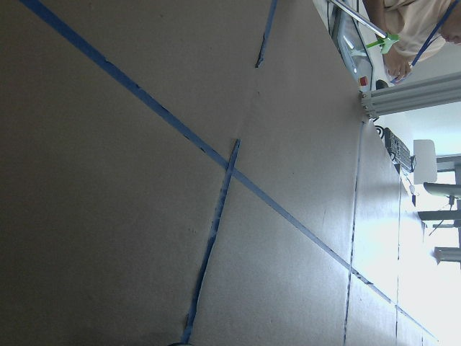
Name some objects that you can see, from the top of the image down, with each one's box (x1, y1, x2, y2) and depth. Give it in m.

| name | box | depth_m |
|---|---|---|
| blue tape strip | [255, 0, 277, 68] | 0.454 |
| blue tape strip | [19, 0, 228, 168] | 0.222 |
| aluminum extrusion bar | [362, 73, 461, 117] | 0.677 |

